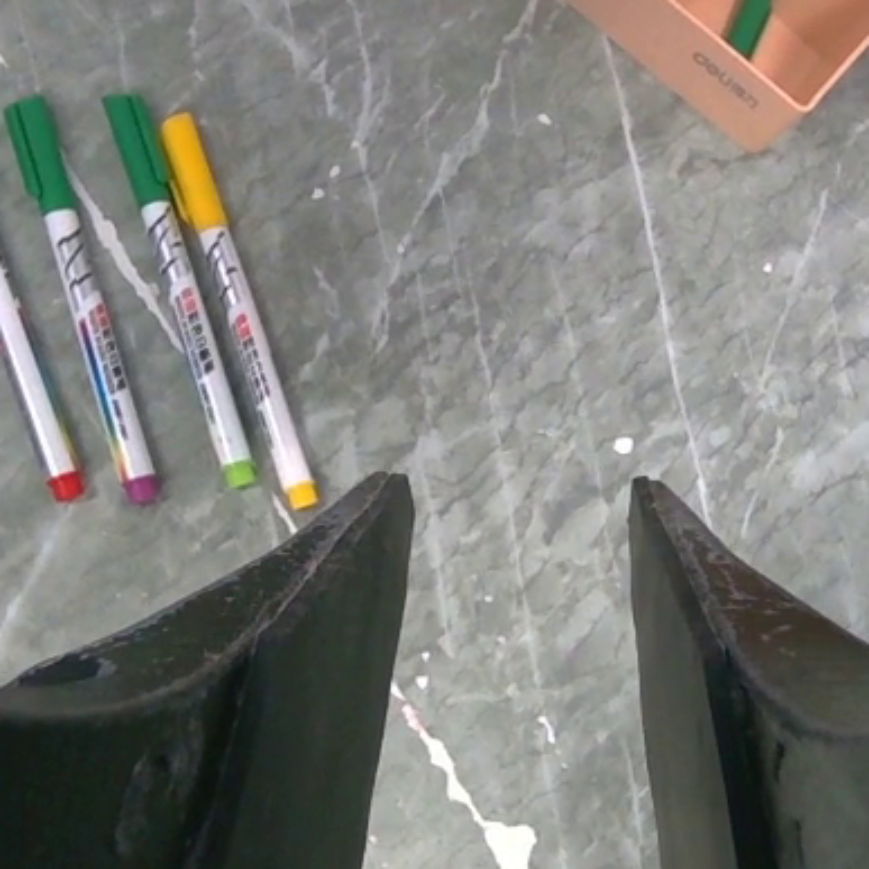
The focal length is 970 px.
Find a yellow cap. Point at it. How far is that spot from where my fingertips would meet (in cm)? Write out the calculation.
Where the fingertips would meet: at (519, 497), depth ≈ 14.9 cm
Yellow cap: at (194, 187), depth ≈ 33.0 cm
Forward = object depth − fingertip depth = 33.0 − 14.9 = 18.1 cm
Right of the fingertips ≈ -11.8 cm
Down from the fingertips ≈ -8.4 cm
Straight-line distance = √(forward² + right² + down²) = √(18.1² + (-11.8)² + (-8.4)²) = 23.2 cm
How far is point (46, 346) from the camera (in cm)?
31.7
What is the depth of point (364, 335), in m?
0.347
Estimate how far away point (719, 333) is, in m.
0.386
